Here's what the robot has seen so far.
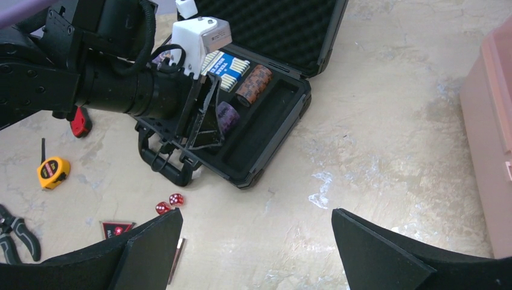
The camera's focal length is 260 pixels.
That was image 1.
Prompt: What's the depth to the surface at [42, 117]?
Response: Roughly 61.5 cm

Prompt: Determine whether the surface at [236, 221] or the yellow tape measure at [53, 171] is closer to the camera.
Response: The surface at [236, 221]

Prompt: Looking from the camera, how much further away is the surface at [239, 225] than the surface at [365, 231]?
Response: Roughly 32.0 cm

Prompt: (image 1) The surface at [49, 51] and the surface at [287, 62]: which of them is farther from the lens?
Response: The surface at [287, 62]

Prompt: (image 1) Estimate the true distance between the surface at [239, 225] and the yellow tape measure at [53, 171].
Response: Roughly 40.2 cm

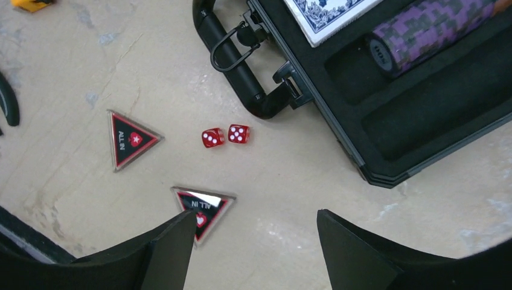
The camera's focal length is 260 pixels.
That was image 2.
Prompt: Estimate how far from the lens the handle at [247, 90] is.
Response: Roughly 24.3 cm

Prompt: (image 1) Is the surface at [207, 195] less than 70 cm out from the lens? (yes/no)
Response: Yes

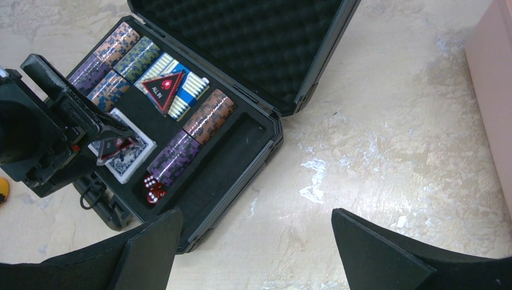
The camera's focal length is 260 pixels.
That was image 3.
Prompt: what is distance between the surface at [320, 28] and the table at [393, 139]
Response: Roughly 17.7 cm

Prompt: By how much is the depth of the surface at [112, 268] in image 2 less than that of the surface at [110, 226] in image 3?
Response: 30.7 cm

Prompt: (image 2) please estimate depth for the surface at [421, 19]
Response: Roughly 17.1 cm

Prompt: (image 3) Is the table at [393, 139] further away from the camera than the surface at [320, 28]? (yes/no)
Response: Yes

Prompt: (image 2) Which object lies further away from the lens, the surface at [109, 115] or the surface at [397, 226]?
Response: The surface at [109, 115]

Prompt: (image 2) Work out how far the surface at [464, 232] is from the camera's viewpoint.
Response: Roughly 23.8 cm

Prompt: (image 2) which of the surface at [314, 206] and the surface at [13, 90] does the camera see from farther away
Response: The surface at [13, 90]

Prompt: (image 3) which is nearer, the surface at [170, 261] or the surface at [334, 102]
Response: The surface at [170, 261]

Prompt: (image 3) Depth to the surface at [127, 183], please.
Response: Roughly 34.2 cm

